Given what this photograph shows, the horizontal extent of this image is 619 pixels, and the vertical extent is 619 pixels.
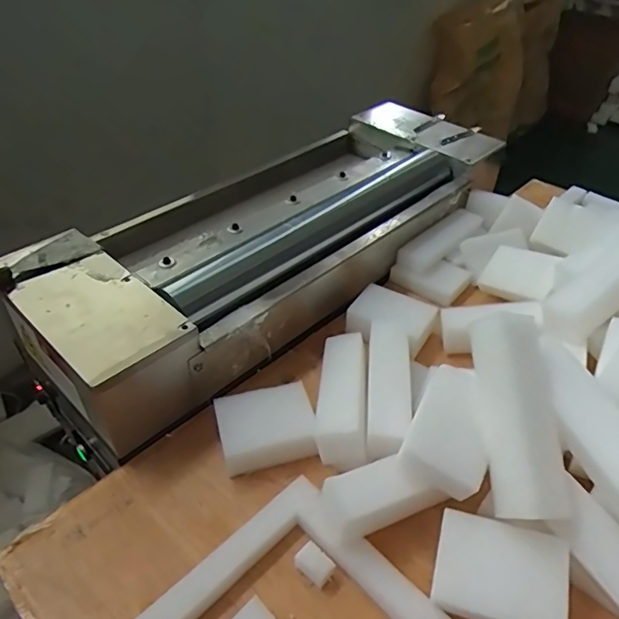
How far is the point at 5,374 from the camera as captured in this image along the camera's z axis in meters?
1.33

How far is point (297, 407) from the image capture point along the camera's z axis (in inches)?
24.01

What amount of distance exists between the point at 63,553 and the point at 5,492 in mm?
679

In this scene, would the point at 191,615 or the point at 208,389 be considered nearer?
the point at 191,615

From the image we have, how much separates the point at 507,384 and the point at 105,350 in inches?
16.45

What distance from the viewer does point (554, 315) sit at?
0.66 m

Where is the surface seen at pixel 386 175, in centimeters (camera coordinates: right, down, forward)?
(13.6, -23.5, 90.0)

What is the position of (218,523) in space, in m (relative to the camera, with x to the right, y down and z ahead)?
(-0.102, 0.240, 0.566)

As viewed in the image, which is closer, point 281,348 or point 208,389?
point 208,389

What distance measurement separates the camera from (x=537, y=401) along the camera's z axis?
490 millimetres

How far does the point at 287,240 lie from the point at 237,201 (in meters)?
0.20

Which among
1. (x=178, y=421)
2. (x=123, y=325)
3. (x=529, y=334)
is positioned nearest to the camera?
(x=529, y=334)

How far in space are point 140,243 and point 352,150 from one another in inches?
19.96

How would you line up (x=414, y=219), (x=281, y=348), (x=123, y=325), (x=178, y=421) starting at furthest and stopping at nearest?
(x=414, y=219) → (x=281, y=348) → (x=178, y=421) → (x=123, y=325)

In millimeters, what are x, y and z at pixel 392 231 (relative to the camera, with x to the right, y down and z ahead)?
(135, -126, 826)

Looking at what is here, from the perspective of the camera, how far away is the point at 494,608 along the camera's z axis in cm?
44.3

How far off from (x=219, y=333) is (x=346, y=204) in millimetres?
332

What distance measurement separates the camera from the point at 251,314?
0.65 m

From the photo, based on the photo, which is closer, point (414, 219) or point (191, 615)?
point (191, 615)

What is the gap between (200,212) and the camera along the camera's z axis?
859 mm

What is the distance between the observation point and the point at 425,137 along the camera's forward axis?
101.0 centimetres

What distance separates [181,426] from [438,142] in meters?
0.73

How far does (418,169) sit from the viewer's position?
3.046 feet
